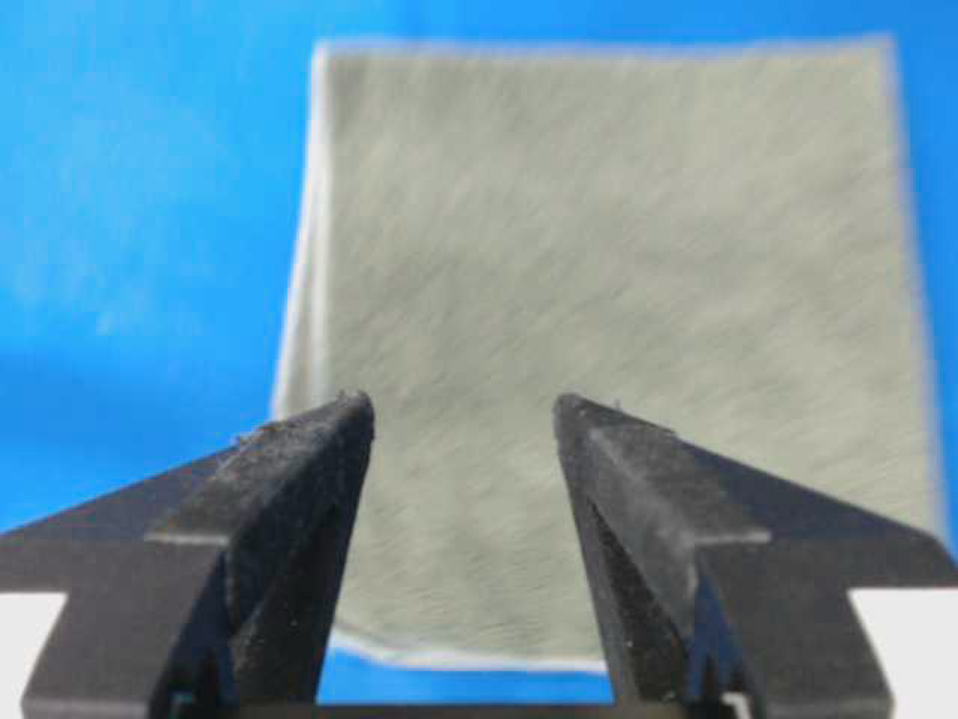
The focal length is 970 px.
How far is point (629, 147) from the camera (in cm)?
40.0
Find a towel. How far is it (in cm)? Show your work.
Position in the image: (599, 270)
Endpoints: (278, 362), (925, 355)
Apparent span = √((925 - 278)² + (362 - 355)²) = 647 px
True span ≈ 24.8 cm
Depth = focal length · true span / apparent span = 970 · 24.8 / 647 = 37.2 cm
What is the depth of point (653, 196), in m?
0.39
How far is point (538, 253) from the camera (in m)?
0.39
